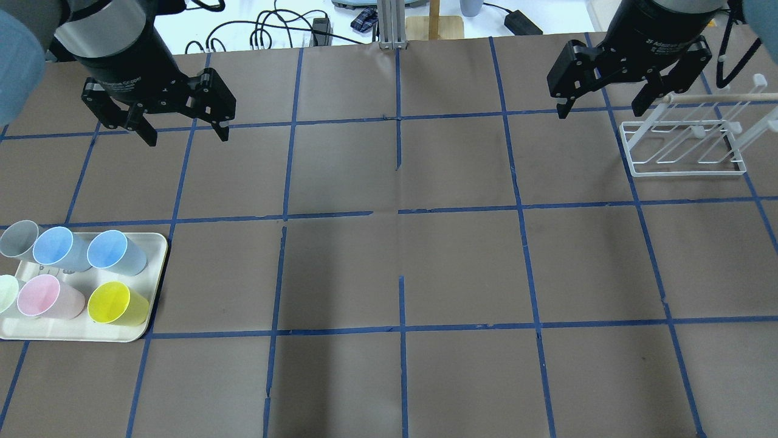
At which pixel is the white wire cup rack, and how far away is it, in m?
(688, 139), 0.902 m
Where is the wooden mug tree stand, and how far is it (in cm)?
(434, 26), 113.7 cm
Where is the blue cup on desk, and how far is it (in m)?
(470, 8), 1.181 m
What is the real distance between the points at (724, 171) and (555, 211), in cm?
36.0
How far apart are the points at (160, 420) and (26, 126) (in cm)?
81.3
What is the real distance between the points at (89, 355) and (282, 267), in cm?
38.8
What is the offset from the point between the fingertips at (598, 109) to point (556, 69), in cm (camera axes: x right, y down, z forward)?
-7.3, -3.1, -5.4
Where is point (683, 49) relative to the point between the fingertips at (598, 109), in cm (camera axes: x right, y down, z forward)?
1.1, -2.0, -13.4
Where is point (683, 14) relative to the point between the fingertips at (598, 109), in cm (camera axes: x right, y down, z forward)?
-0.1, -4.4, -15.1
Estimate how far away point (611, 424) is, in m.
0.705
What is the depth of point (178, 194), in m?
0.935
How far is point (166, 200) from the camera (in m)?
0.926
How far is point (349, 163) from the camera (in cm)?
94.0
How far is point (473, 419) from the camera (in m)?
0.716
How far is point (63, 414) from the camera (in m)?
0.757
